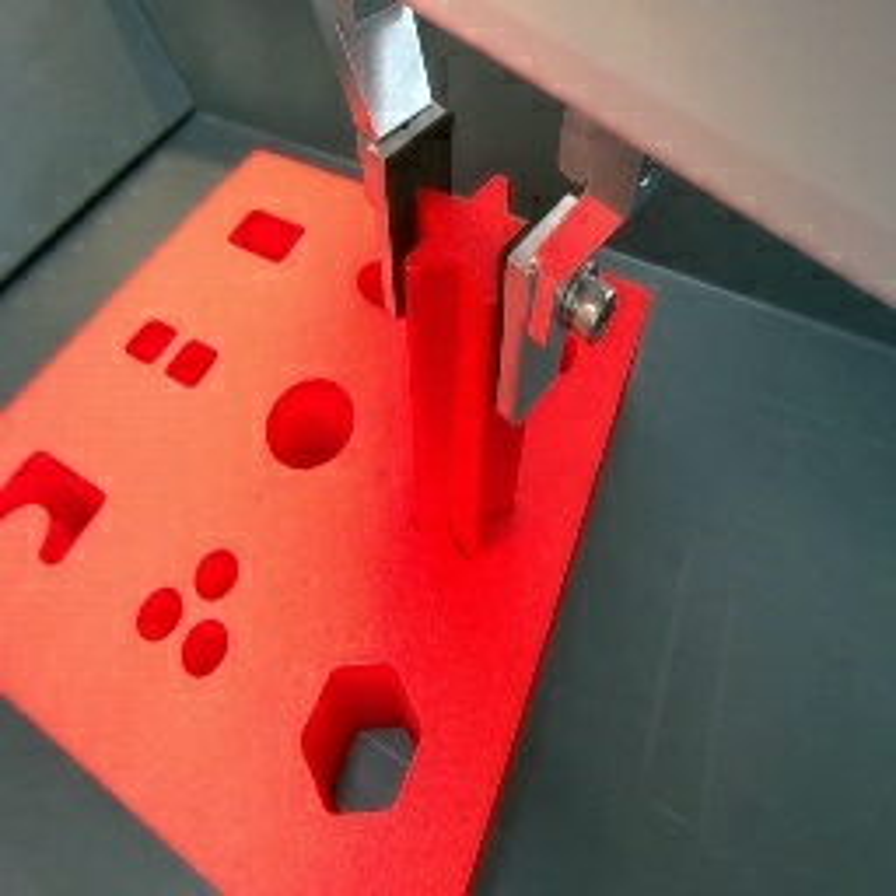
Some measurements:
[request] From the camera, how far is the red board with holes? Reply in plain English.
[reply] In camera coordinates, the red board with holes has a depth of 19.5 cm.
